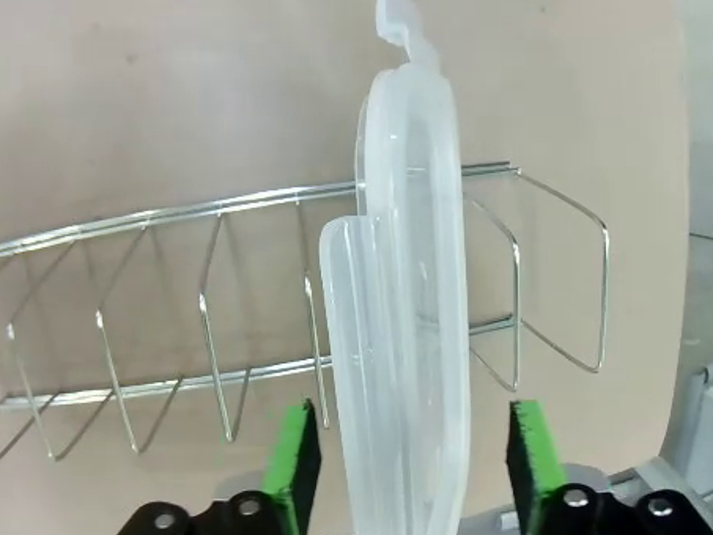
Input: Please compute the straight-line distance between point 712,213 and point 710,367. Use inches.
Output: ~18.9 inches
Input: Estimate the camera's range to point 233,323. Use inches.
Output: ~11.4 inches
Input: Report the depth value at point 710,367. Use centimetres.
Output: ~144.5 centimetres
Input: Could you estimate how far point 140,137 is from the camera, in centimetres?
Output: ~25.8 centimetres
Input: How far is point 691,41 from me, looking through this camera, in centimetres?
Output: ~116.5 centimetres
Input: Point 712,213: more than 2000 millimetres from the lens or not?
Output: no
